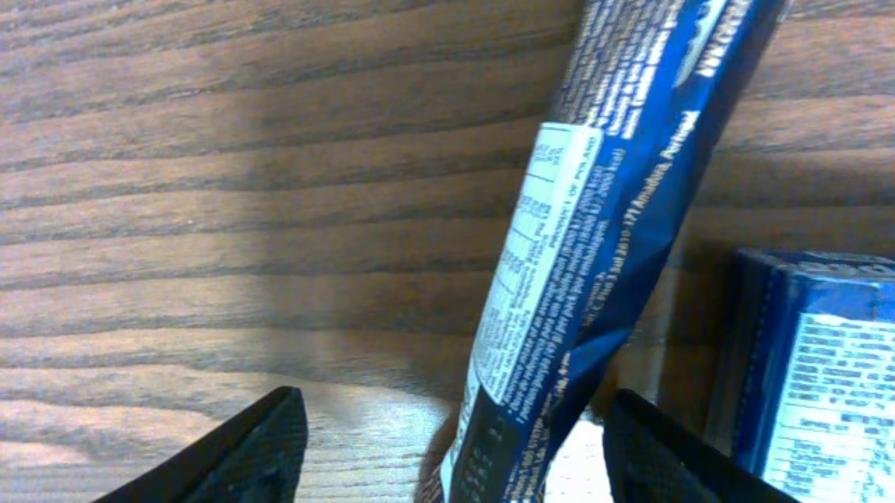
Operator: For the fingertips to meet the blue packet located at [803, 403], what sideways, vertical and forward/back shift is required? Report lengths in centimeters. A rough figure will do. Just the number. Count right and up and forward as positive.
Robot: [+6, +2, -2]
